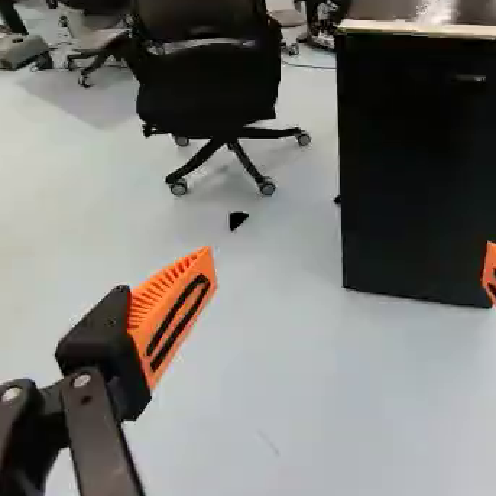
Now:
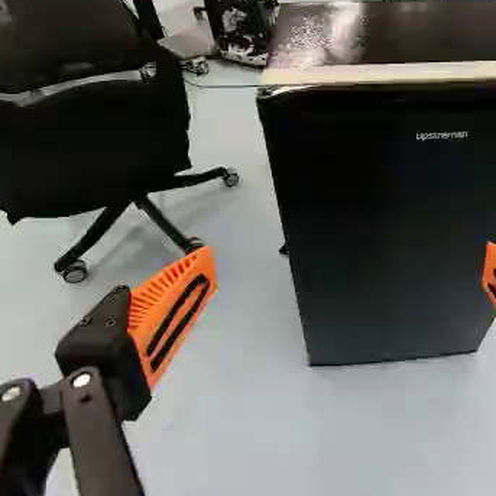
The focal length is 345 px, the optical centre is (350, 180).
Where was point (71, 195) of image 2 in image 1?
[190, 119]
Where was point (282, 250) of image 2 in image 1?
[336, 200]
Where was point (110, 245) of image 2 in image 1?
[205, 173]
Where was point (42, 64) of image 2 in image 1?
[182, 24]
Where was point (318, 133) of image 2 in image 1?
[370, 68]
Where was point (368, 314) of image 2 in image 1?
[393, 241]
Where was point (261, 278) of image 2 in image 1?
[314, 217]
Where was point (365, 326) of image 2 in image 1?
[390, 253]
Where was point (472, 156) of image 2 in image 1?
[485, 102]
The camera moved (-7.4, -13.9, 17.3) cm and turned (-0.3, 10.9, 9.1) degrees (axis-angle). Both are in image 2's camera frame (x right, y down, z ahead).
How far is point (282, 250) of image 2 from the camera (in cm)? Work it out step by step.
Same point in image 1: (336, 200)
Lens distortion: small
With the camera's turn undone = (336, 200) rotated by (0.3, -10.9, -9.1) degrees = (273, 206)
Shift in y = 206 − 250 = -44 px
Pixels from centre = 206 − 180 = 26 px
Depth = (focal length × move down − pixels from centre × move ahead) / shift = (345 × (-13.9) − 26 × 17.3) / (-44) = (-4795.5 − 449.8) / (-44) = -5245.3 / (-44) = 119.2 cm
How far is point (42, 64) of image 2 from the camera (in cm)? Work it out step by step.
Same point in image 1: (182, 24)
Lens distortion: too large to triangulate
Estimated depth ≈ 84.4 cm
